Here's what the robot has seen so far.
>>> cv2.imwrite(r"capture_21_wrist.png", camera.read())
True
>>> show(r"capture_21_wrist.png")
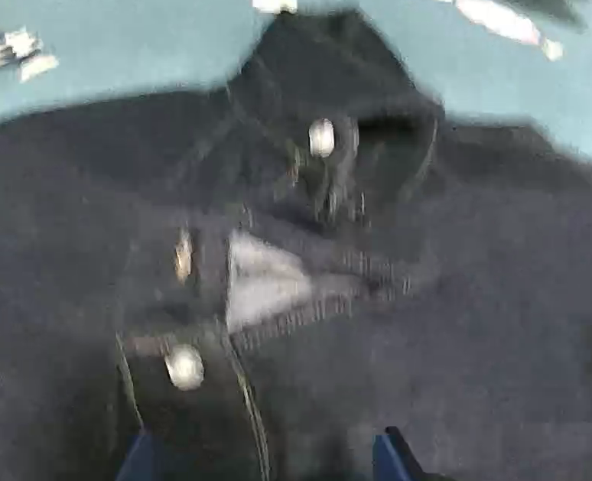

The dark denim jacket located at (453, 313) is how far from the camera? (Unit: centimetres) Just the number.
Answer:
20.6
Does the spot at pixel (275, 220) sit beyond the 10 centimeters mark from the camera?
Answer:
yes
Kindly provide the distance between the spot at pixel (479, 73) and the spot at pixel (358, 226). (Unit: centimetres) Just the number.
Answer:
24.4
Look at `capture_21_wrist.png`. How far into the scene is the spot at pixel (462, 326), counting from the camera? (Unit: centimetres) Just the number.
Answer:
20.3
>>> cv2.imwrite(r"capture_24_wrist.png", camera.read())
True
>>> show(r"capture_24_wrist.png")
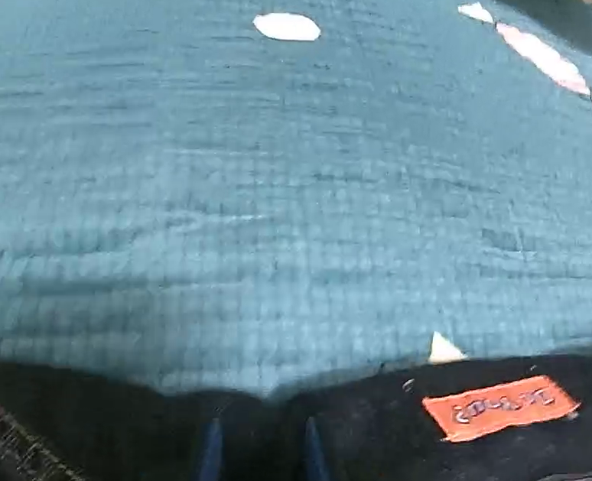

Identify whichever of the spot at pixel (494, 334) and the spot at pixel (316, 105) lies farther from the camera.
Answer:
spot at pixel (316, 105)
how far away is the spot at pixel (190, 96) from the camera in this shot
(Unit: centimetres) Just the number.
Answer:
24.8
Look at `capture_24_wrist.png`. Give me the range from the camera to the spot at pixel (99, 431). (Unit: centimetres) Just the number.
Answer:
14.1
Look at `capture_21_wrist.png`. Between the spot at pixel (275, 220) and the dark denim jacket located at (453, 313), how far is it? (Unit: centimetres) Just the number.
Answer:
9.4
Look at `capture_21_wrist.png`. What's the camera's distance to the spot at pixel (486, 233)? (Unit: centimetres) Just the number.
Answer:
24.4
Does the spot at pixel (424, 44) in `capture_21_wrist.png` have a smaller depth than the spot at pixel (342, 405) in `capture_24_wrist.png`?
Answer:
no
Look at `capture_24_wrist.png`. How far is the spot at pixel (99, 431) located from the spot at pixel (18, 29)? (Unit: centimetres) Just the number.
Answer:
27.5
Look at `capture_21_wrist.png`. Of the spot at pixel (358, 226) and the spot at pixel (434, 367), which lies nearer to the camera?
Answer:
spot at pixel (434, 367)
